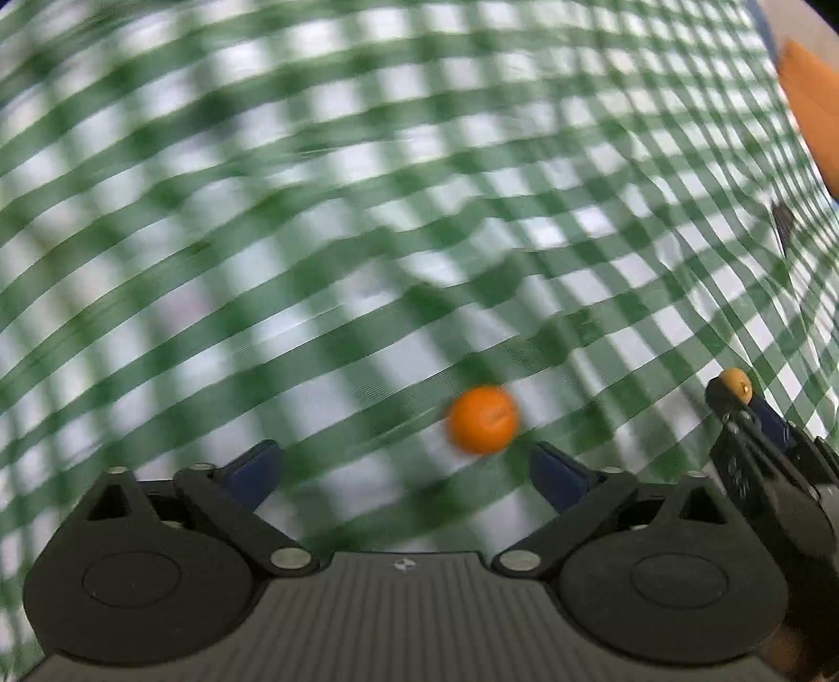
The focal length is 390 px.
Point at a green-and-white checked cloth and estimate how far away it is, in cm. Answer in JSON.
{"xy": [298, 223], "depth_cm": 25.7}
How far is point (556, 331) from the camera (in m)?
0.225
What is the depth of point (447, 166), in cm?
29.7
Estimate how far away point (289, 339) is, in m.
0.232
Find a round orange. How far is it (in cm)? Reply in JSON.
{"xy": [485, 415], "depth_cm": 19.1}
